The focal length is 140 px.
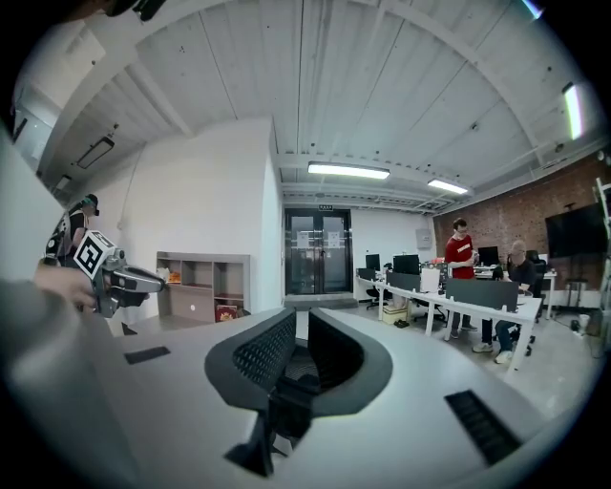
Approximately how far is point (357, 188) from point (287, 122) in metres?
1.940

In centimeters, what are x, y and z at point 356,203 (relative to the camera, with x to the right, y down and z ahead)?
(140.3, -94.1, 358.4)

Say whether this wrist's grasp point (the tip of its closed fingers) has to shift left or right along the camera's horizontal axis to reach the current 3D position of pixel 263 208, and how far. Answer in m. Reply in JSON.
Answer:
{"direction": "left", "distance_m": 0.339}

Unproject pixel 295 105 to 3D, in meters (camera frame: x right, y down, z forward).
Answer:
(-0.080, -1.457, 1.228)

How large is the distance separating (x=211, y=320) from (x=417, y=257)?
2585 mm

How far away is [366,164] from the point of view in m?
2.142

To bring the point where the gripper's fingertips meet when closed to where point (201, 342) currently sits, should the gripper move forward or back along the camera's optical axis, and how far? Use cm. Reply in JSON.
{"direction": "back", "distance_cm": 5.8}

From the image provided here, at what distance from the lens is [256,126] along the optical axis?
1.293 metres

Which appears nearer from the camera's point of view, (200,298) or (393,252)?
(200,298)

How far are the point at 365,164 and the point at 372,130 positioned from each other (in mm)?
672

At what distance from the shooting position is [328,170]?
1.775 meters

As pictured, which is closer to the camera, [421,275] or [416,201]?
[421,275]

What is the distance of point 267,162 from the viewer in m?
1.326

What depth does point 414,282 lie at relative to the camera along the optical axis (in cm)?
168.4

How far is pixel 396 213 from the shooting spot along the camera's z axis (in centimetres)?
398.8

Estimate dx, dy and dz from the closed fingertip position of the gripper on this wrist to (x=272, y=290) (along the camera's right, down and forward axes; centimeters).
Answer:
(-36.4, 57.0, 158.0)

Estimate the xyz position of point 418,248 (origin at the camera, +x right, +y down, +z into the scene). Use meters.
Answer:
(3.664, 0.284, 3.852)

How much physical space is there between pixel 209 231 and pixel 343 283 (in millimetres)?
3505

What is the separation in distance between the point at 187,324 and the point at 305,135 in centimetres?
245.5

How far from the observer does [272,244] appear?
1732 millimetres

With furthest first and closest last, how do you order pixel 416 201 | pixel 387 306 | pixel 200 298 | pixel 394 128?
pixel 416 201, pixel 387 306, pixel 394 128, pixel 200 298

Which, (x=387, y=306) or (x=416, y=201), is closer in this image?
(x=387, y=306)

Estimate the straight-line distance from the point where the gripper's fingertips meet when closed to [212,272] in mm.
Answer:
1128

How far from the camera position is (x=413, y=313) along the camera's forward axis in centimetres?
244.9

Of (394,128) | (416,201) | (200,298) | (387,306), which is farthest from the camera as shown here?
(416,201)

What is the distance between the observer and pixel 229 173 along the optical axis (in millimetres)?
1204

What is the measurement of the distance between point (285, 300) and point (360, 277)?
78.13 inches
